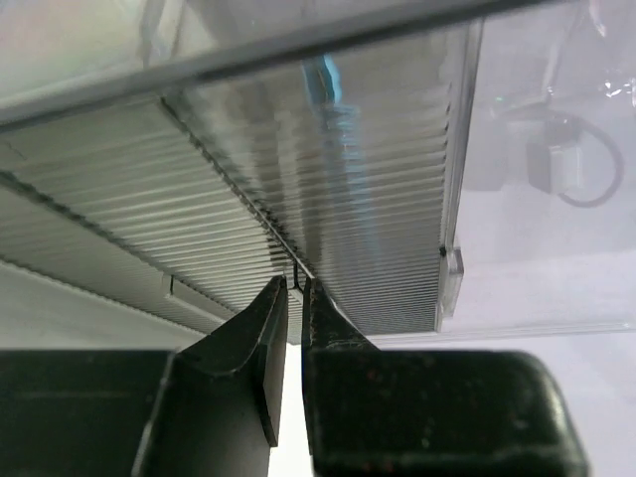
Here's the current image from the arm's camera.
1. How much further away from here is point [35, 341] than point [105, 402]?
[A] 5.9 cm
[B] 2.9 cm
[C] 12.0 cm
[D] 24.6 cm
[C]
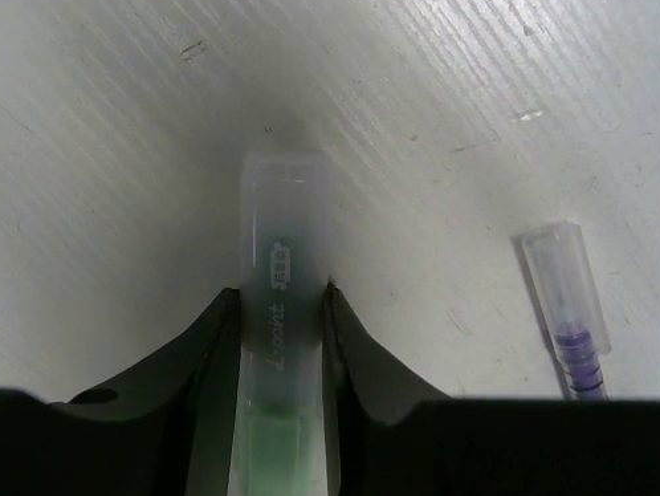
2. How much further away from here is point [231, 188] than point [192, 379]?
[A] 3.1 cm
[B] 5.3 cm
[B]
